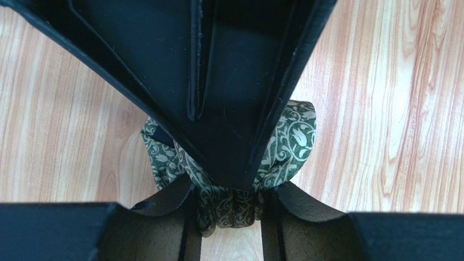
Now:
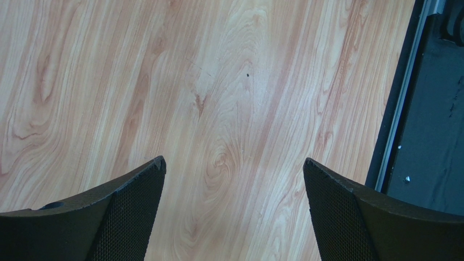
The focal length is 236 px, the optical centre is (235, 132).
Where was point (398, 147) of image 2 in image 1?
out of view
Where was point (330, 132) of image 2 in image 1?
hidden
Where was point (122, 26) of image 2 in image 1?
[64, 101]
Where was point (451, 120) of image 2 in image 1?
out of view
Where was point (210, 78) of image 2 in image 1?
hidden
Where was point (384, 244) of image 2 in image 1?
on the gripper
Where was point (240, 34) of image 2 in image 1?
hidden
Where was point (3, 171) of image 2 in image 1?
out of view
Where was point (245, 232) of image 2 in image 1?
out of view
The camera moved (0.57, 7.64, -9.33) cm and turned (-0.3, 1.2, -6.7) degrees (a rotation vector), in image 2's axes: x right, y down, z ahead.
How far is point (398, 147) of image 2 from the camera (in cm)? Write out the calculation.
Match in image 1: out of view, so can't triangulate
Depth ≈ 26.8 cm
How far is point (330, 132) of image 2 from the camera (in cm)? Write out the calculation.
Match in image 1: hidden, so can't triangulate
Depth ≈ 26.3 cm
